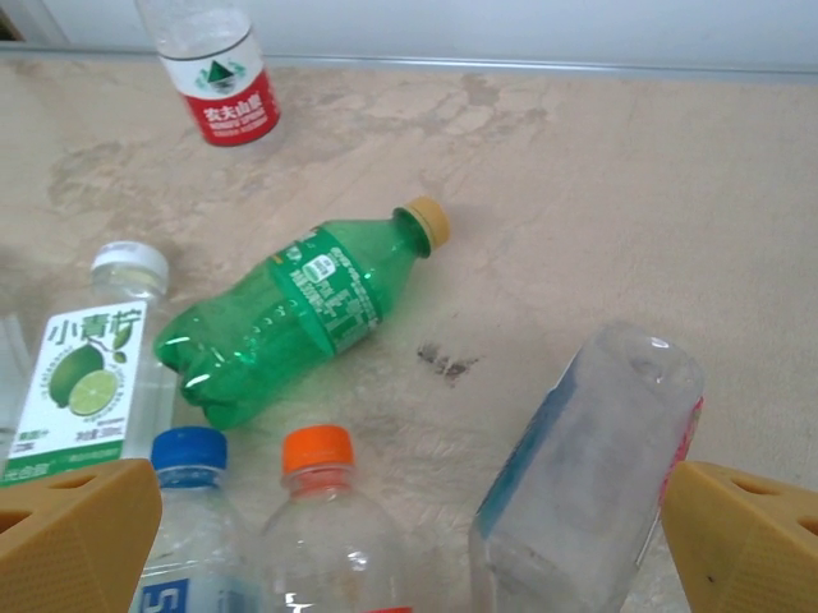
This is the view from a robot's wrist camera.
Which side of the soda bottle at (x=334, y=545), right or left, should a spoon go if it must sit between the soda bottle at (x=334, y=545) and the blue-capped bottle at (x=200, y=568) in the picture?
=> left
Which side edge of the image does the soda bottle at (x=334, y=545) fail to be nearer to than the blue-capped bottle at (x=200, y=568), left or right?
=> left
